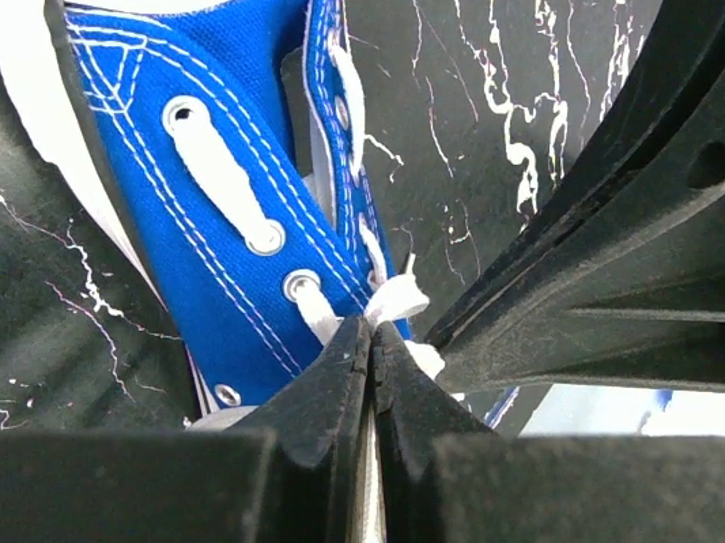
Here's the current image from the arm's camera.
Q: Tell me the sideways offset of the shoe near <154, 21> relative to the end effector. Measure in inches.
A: 1.6 in to the left
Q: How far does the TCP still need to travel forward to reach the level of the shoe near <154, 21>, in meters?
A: Approximately 0.028 m
